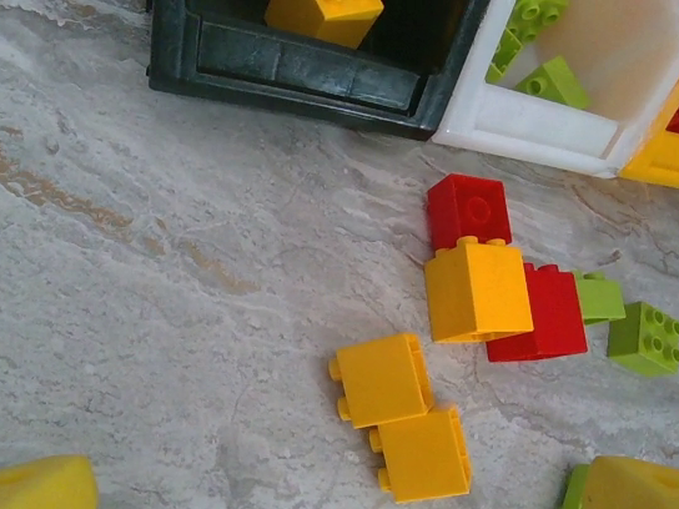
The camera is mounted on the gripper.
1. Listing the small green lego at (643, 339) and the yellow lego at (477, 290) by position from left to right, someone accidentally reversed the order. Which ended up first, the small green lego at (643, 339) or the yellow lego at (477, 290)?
The small green lego
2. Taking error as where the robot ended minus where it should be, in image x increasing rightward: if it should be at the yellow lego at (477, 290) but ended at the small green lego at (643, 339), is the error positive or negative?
Positive
